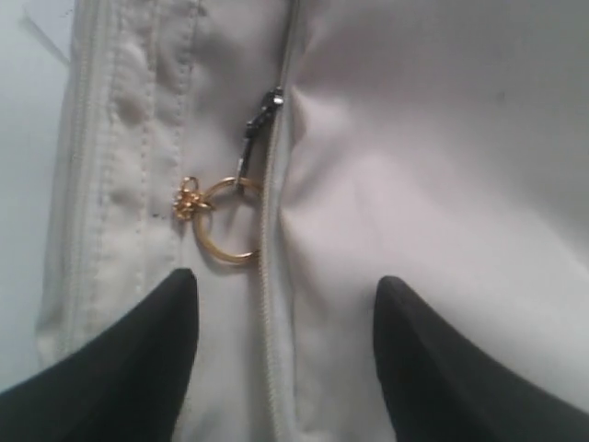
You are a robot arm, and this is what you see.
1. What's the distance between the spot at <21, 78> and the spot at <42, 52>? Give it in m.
Roughly 0.020 m
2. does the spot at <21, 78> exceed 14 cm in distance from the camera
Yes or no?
Yes
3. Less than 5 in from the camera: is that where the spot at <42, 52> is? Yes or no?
No
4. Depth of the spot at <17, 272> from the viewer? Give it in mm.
Roughly 250 mm
